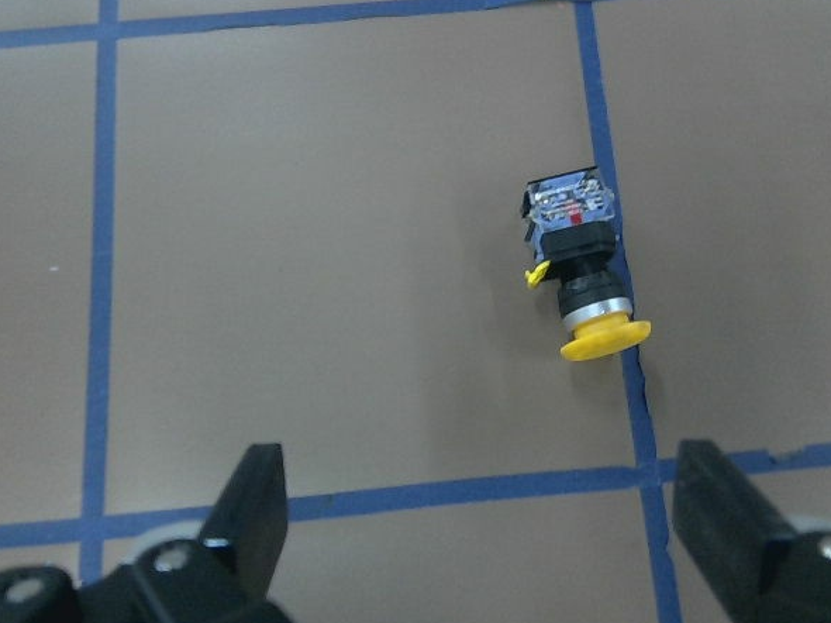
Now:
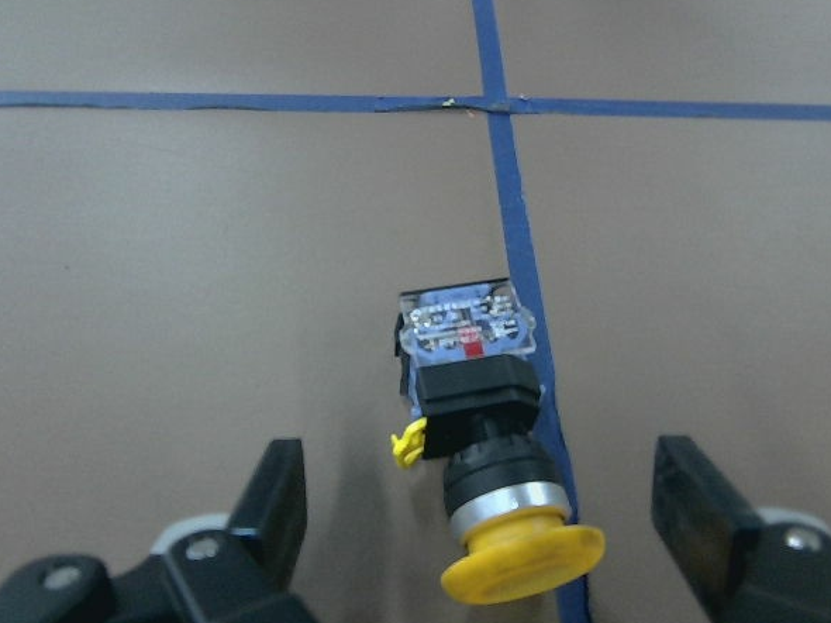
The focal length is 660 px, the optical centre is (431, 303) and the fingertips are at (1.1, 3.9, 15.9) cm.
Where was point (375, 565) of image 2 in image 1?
[516, 343]
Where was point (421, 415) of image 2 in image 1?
[544, 259]
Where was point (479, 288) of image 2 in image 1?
[578, 175]
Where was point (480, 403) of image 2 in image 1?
[581, 253]
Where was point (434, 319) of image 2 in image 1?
[550, 199]
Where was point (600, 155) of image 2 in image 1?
[665, 36]
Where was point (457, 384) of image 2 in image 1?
[567, 242]
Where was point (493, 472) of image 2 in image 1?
[589, 294]
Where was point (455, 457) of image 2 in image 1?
[566, 284]
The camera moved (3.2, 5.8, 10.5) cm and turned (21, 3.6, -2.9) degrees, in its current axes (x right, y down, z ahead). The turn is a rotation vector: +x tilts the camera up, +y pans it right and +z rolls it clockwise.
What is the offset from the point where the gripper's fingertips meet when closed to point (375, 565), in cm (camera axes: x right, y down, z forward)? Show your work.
In image 1: (516, 343)
Lens distortion: small
Without the rotation = (516, 343) rotated by (-21, -3.6, 2.9) degrees = (471, 606)
Shift in x = 471 - 375 = 96 px
Pixels from centre = 471 - 431 = 40 px
Depth = (focal length · move right - pixels from centre · move ahead) / shift = (660 · 3.2 - 40 · 10.5) / 96 = (2112 - 420) / 96 = 1692 / 96 = 17.6 cm
Right of the camera = (x - centre x) · depth / focal length = (375 - 431) · 17.6 / 660 = -1.5 cm
Down from the camera = (y - centre y) · depth / focal length = (565 - 303) · 17.6 / 660 = 7.0 cm
Offset = (right, down, depth) - fingertips = (-1.5, 7.0, 17.6) - (1.1, 3.9, 15.9) = (-2.6, 3.1, 1.7) cm
Between the fingers? no
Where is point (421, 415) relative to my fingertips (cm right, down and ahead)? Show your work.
In image 1: (544, 259)
Lens distortion: small
Without the rotation = (544, 259) rotated by (-21, -3.6, 2.9) degrees = (501, 511)
Shift in y = 511 - 415 = 96 px
Pixels from centre = 511 - 303 = 208 px
Depth = (focal length · move down - pixels from centre · move ahead) / shift = (660 · 5.8 - 208 · 10.5) / 96 = (3828 - 2184) / 96 = 1644 / 96 = 17.1 cm
Right of the camera = (x - centre x) · depth / focal length = (421 - 431) · 17.1 / 660 = -0.3 cm
Down from the camera = (y - centre y) · depth / focal length = (415 - 303) · 17.1 / 660 = 2.9 cm
Offset = (right, down, depth) - fingertips = (-0.3, 2.9, 17.1) - (1.1, 3.9, 15.9) = (-1.4, -1.0, 1.2) cm
Between the fingers? maybe
